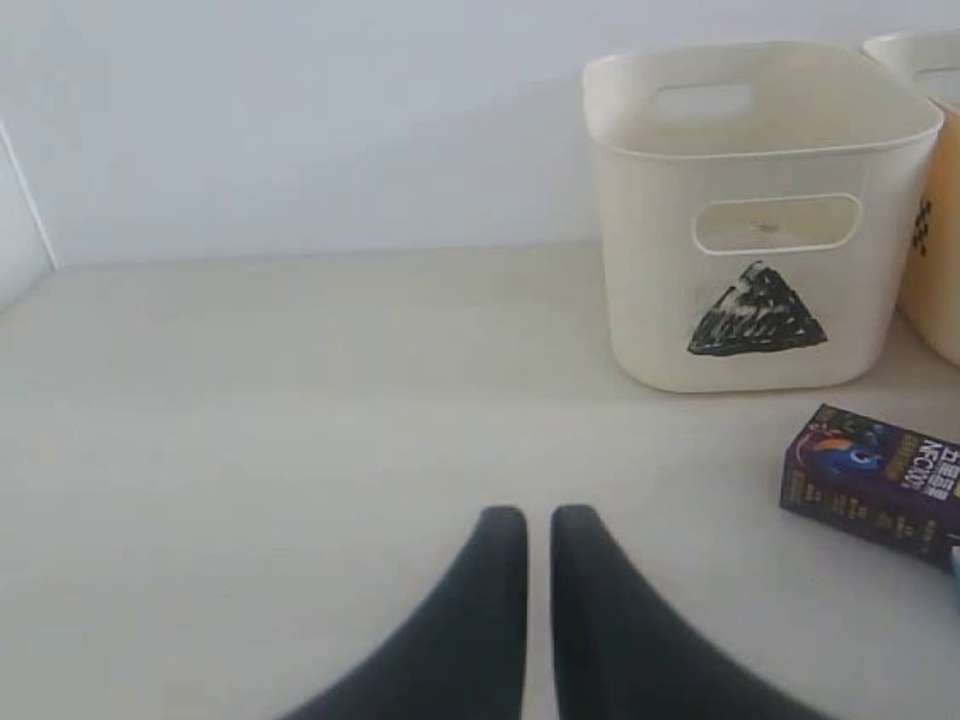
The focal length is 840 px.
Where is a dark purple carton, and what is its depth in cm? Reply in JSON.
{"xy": [918, 493], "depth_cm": 35.7}
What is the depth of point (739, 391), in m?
0.489
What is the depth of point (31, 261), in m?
0.712
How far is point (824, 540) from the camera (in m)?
0.383
